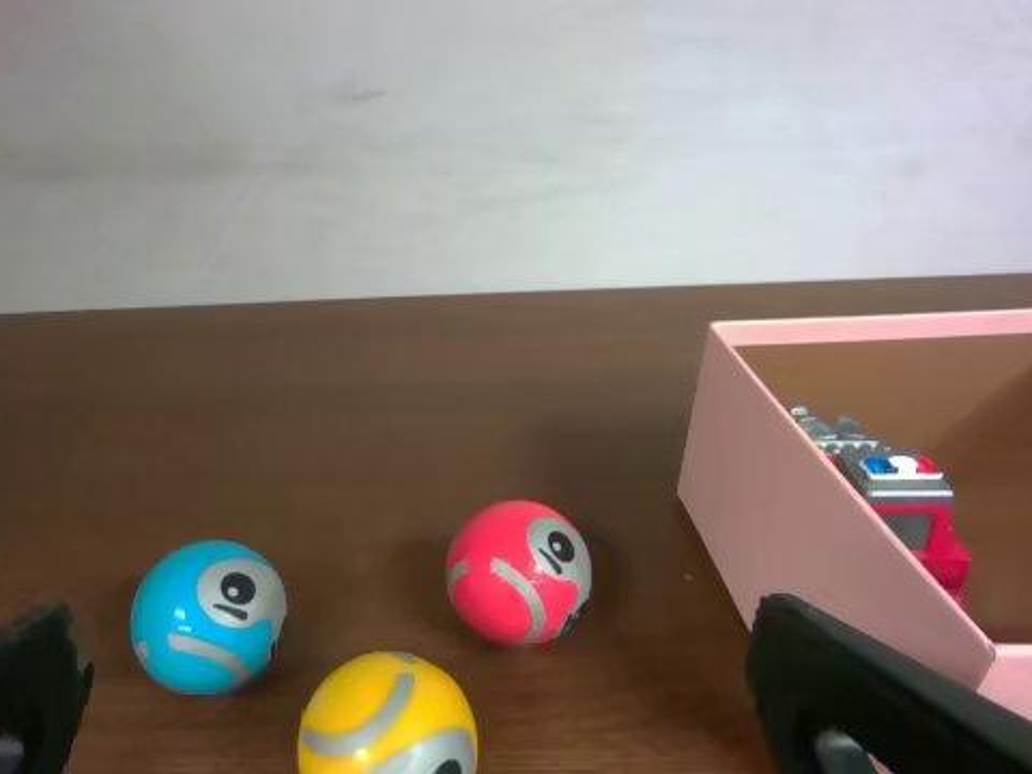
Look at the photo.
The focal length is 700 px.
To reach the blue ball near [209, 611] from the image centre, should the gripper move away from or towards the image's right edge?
away from
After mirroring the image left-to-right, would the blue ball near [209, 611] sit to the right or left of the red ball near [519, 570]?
right
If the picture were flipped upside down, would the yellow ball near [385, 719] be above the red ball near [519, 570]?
yes
